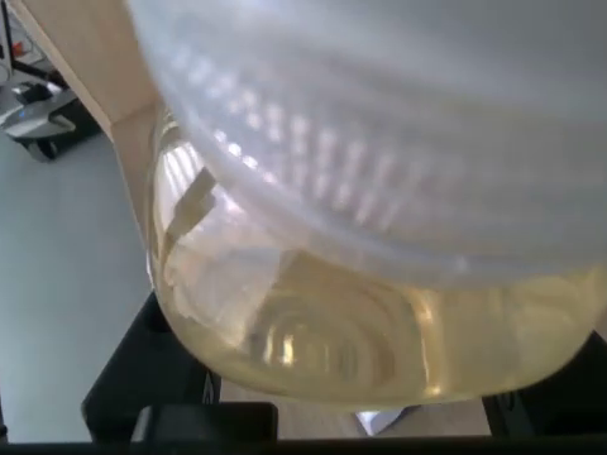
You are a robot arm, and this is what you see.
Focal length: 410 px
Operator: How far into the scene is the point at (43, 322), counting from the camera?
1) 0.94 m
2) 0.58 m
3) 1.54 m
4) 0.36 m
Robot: 3
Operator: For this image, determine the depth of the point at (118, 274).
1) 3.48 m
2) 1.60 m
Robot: 2
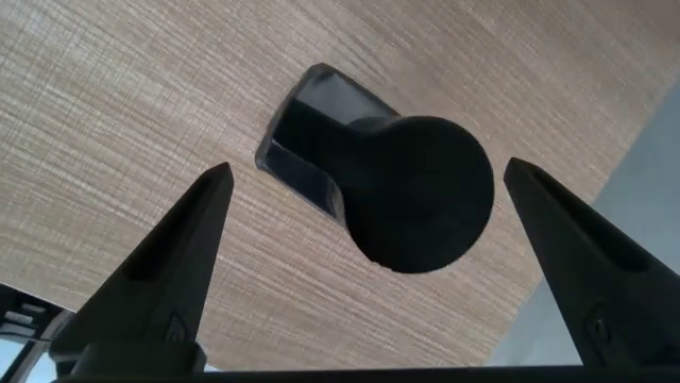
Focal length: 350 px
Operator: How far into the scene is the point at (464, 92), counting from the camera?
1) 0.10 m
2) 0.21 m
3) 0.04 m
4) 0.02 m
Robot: 2
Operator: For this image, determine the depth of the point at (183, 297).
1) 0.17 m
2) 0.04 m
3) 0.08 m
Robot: 3
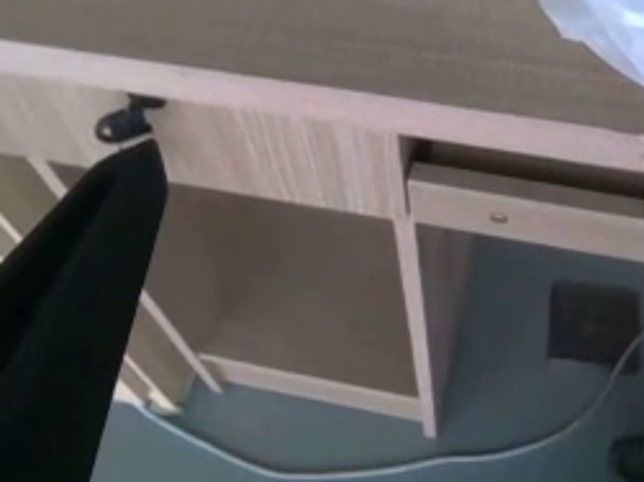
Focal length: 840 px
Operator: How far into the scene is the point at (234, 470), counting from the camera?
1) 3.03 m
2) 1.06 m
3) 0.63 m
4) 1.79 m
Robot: 2
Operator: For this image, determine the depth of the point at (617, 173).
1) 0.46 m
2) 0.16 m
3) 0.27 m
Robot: 1
